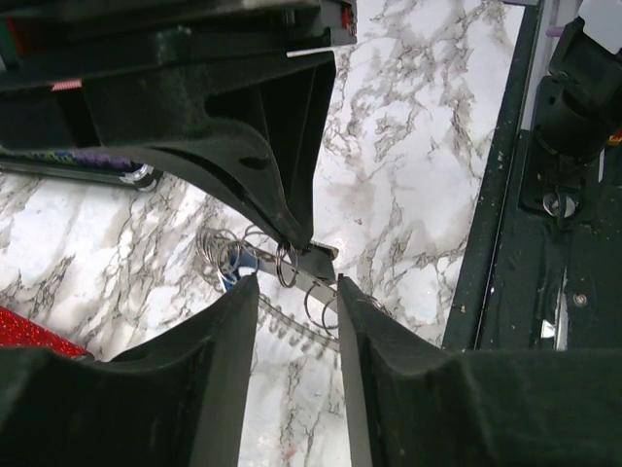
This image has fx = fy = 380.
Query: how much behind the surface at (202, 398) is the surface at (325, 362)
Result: ~26 cm
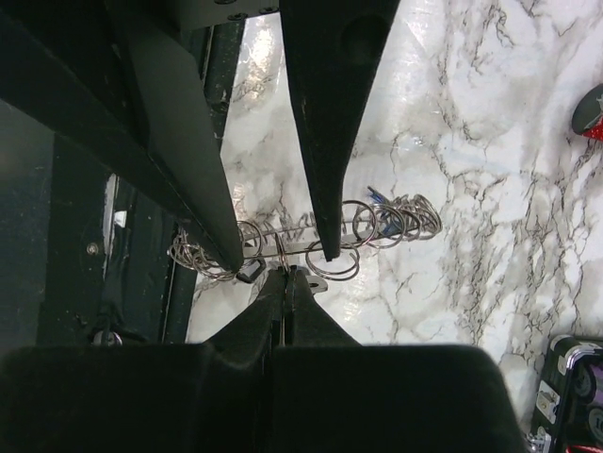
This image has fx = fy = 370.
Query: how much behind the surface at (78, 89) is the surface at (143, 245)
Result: ~29 cm
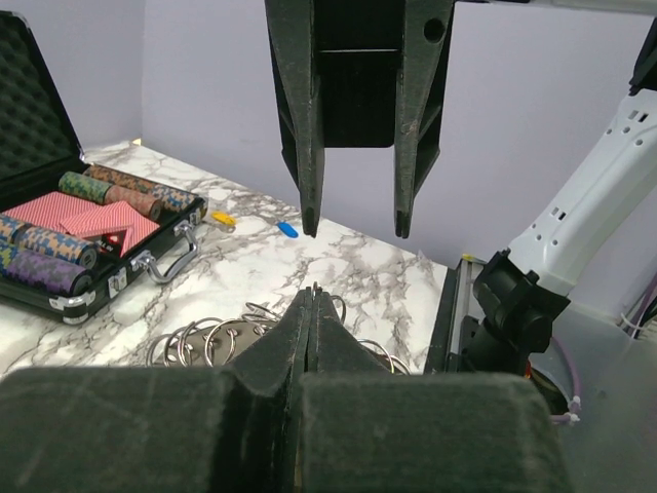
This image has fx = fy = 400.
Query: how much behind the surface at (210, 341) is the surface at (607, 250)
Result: ~25 cm
